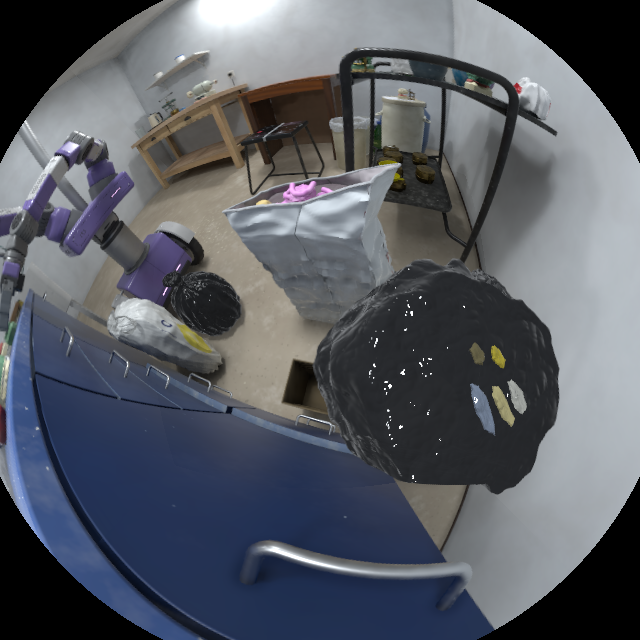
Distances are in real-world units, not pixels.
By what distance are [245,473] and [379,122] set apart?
6.823ft

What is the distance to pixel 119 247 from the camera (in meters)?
0.609

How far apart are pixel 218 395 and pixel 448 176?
2.040 metres

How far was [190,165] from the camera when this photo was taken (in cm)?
170.7

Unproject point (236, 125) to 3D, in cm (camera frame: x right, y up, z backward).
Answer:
(-97.9, 228.1, -164.4)

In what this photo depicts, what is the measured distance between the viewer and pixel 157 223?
5.251 feet

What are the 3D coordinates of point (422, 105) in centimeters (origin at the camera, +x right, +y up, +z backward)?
(63.7, 133.4, -73.9)

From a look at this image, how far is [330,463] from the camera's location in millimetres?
270

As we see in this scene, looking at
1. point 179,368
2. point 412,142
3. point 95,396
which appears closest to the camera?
point 95,396

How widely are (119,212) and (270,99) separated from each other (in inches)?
89.57

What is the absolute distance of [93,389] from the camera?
13.9cm

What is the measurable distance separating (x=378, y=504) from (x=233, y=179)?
89.84 inches

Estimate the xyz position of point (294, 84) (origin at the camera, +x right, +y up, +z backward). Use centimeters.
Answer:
(-18.4, 170.2, -86.5)

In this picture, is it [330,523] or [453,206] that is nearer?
[330,523]

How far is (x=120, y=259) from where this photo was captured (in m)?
0.649

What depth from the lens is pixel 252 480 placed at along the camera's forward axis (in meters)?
0.147

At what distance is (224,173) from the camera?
68.75 inches

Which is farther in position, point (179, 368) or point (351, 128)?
point (179, 368)

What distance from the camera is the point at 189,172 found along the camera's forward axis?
2.100 meters

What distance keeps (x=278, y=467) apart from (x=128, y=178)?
3.541 feet

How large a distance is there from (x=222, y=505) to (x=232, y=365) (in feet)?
2.756

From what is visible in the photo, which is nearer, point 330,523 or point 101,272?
point 330,523

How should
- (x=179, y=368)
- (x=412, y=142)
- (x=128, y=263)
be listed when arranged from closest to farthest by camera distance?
(x=128, y=263), (x=179, y=368), (x=412, y=142)
